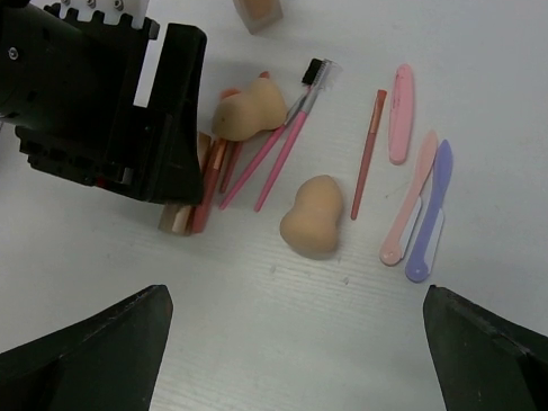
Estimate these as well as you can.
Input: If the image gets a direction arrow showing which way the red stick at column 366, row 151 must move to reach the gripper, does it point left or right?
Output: Left.
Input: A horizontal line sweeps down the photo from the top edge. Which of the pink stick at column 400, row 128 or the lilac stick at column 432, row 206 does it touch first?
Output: The pink stick.
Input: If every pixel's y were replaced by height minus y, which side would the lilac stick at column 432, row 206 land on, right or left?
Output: Right.
